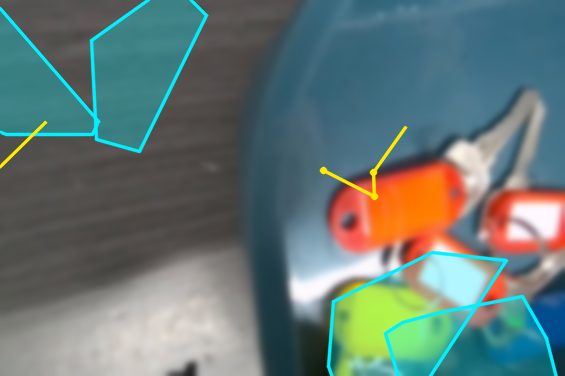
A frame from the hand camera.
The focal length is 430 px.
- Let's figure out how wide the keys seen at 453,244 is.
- Somewhere near 2.1 cm.
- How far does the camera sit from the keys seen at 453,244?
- Looks like 14.5 cm.
